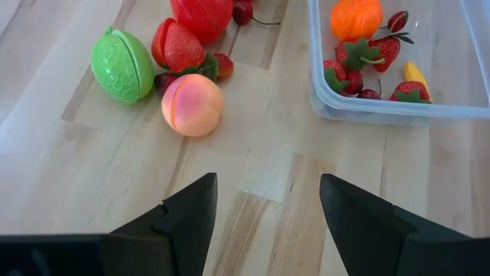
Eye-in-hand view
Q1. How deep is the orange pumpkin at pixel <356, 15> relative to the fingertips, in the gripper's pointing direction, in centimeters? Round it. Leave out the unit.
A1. 17

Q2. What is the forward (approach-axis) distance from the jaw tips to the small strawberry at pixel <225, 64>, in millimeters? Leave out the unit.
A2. 158

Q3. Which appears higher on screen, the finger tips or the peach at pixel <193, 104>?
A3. The peach at pixel <193, 104>.

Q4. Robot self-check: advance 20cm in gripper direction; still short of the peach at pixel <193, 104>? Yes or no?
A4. No.

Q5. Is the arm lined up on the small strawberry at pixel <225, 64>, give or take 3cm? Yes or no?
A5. No.

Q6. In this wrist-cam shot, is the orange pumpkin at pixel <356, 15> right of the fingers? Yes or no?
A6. Yes.

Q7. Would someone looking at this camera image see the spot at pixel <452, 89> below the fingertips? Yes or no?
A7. No.

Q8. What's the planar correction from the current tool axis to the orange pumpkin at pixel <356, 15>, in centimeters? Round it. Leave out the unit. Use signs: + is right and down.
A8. (10, -9)

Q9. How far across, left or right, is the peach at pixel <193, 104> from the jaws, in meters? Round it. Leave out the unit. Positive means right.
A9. -0.05

